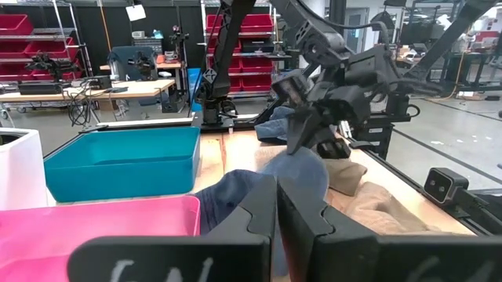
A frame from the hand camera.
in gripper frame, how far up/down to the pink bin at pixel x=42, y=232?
down 156 millimetres
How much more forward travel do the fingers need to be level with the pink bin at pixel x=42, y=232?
roughly 159 millimetres
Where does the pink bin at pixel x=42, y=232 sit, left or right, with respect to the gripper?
left
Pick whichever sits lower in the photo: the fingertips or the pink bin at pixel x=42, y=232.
the pink bin at pixel x=42, y=232
